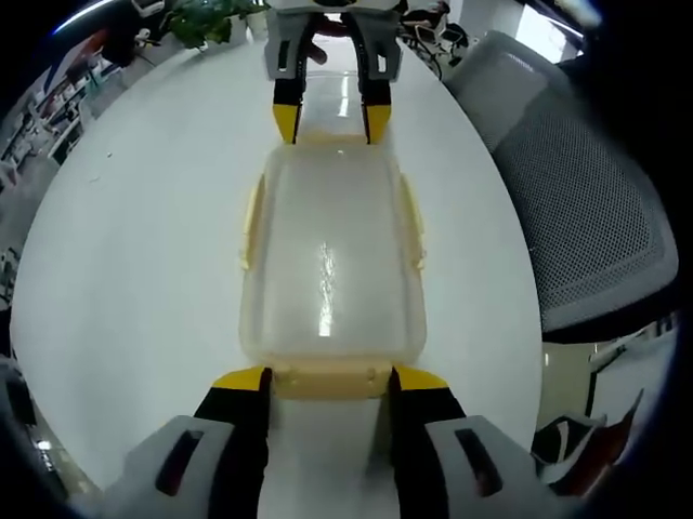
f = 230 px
### Who's closer to the camera, the spot at (418, 249) or the spot at (324, 421)?
The spot at (324, 421)

### From this vantage point, how far off is the spot at (222, 301)? A rough figure will do.
5 inches

### What's the as-the-crow-flies distance from the spot at (324, 421) to the spot at (222, 301)? A rough figure will do.
4 inches

